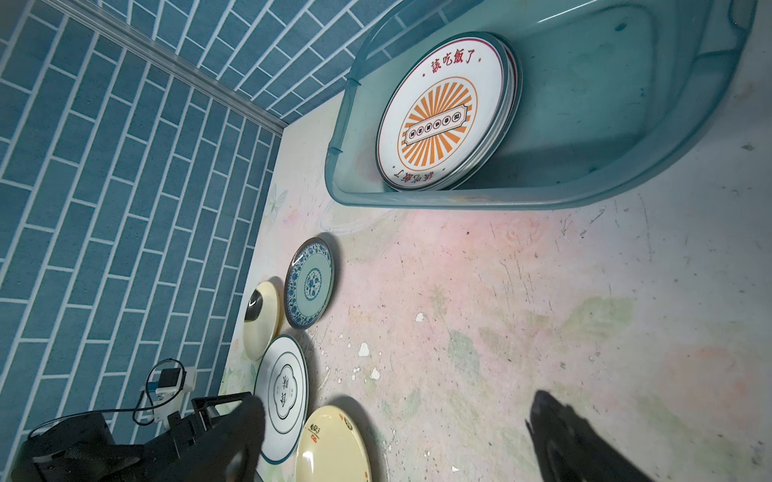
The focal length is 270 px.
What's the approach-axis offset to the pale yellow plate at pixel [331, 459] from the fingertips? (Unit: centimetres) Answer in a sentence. The gripper's remaining advance to be level with the pale yellow plate at pixel [331, 459] is 14.4 centimetres.
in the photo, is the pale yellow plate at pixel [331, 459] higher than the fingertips No.
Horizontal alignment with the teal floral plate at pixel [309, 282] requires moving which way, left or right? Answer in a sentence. The lateral correction needed for the teal floral plate at pixel [309, 282] is to the left.
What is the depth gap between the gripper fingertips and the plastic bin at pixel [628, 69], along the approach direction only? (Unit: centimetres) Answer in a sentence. Counting only the direction the gripper points, the plastic bin at pixel [628, 69] is ahead of the jaw tips by 21.5 centimetres.
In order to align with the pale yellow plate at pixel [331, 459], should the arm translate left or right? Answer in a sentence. Horizontally, the pale yellow plate at pixel [331, 459] is offset from the gripper to the left.
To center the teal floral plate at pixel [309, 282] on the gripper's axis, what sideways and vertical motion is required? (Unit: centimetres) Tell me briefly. Go 14.6 centimetres left and 18.1 centimetres down.
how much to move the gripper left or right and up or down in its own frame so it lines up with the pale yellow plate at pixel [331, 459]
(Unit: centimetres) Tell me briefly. Move the gripper 7.9 centimetres left and 30.7 centimetres down.
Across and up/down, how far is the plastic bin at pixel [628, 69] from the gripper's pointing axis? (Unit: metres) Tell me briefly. Go 0.205 metres right and 0.113 metres up.
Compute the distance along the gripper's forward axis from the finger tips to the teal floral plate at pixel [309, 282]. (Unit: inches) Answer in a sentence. Only counting the approach direction, the teal floral plate at pixel [309, 282] is forward of the fingertip plane by 13.8 inches.
